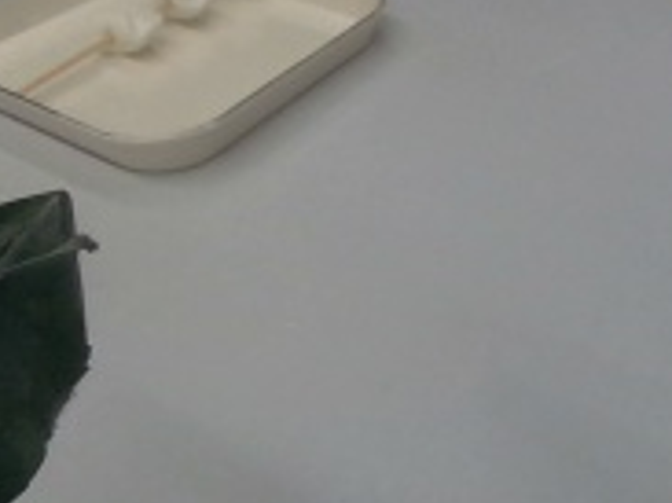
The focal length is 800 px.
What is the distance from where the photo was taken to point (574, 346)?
0.687ft

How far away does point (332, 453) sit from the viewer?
19.1cm

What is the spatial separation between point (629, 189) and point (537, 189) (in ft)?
0.099

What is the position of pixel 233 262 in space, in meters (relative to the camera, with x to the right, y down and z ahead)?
(-0.030, 0.003, 0.241)

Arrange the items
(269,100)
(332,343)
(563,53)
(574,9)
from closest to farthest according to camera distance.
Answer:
(332,343), (269,100), (563,53), (574,9)

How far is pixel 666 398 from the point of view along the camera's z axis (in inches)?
7.72

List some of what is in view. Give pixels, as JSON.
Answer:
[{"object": "tray", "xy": [178, 115]}]

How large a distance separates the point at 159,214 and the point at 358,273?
0.229 ft

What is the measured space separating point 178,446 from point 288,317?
0.046 meters

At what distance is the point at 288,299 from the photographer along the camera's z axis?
0.751ft

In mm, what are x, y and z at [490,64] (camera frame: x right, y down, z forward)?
(64, -78, 323)

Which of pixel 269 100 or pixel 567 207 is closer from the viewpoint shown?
pixel 567 207

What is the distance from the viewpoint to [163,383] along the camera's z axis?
20.9 centimetres

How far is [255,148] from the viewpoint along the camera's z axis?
28.3 centimetres

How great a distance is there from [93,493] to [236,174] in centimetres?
11.9

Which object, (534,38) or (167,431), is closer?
(167,431)

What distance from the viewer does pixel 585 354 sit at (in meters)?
0.208

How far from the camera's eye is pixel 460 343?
21.3 centimetres
